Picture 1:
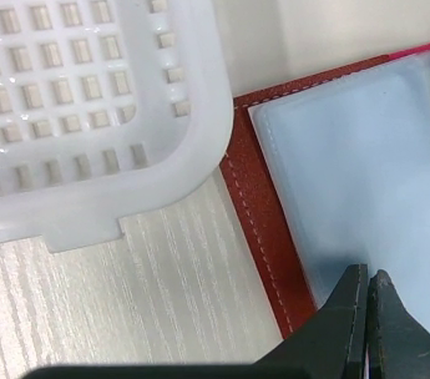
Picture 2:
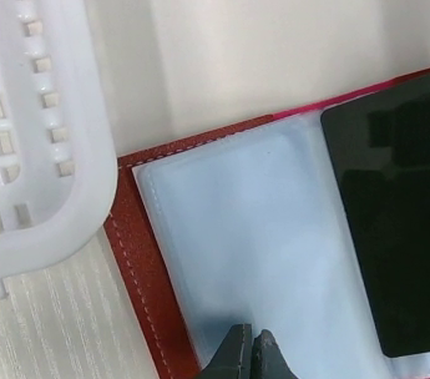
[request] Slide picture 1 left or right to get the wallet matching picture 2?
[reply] left
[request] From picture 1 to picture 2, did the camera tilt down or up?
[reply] up
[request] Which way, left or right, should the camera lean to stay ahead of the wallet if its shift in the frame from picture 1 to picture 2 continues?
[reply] left
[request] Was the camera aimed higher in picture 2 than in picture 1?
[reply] yes
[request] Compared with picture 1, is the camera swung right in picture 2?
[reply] yes
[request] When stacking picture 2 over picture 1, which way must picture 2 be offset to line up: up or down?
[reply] up
